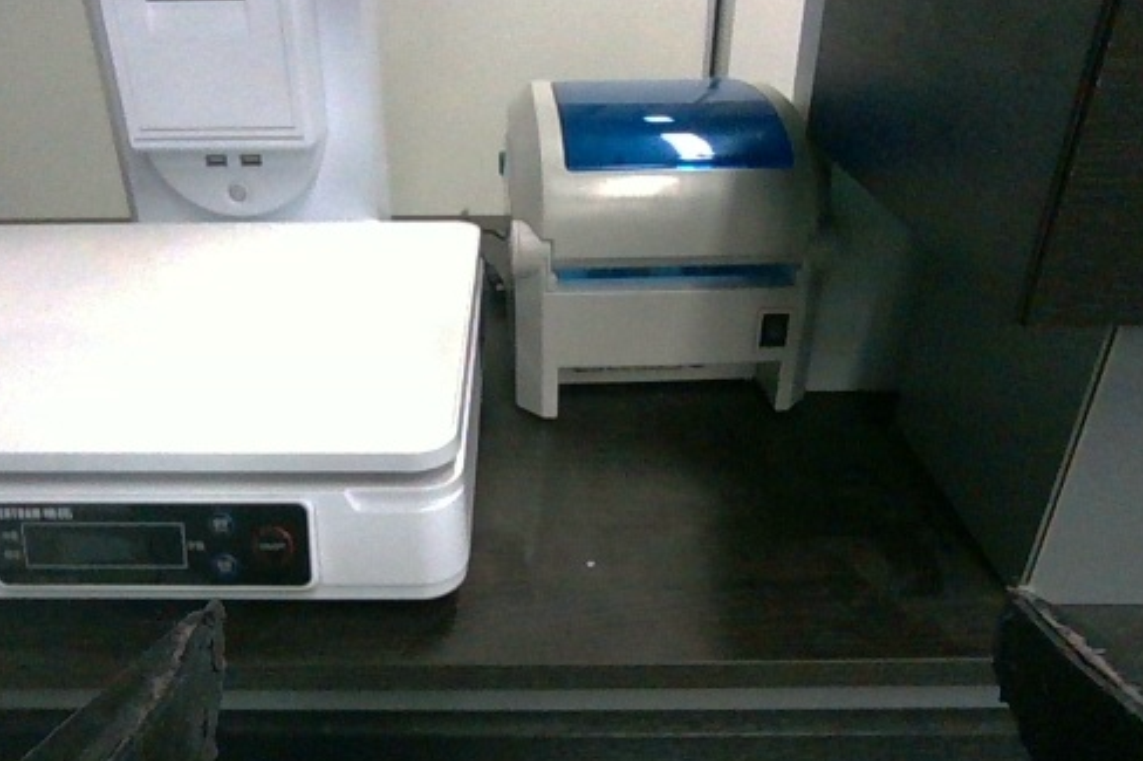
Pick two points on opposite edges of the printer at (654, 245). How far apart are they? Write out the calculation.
True span ≈ 16.2 cm
Opposite edges: (511, 250), (813, 241)
Apparent span = √((813 − 511)² + (250 − 241)²) = 302 px
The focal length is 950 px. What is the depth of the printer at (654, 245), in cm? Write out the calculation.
Distance = focal length × true span / apparent span = 950 × 16.2 / 302 = 51.0 cm
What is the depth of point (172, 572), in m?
0.385
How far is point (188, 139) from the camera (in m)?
0.626
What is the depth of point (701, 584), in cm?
43.9
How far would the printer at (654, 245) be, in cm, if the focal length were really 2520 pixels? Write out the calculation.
Distance = focal length × true span / apparent span = 2520 × 16.2 / 302 = 135.2 cm
